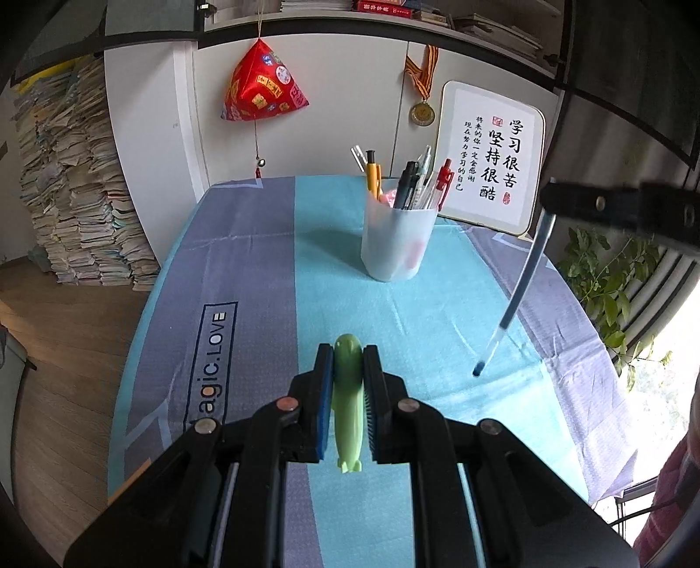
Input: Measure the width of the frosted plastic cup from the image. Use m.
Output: 0.068
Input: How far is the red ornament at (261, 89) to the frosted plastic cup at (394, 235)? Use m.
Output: 0.413
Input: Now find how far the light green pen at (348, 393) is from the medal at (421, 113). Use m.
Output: 0.694
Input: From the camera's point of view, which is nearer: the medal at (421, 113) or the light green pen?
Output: light green pen
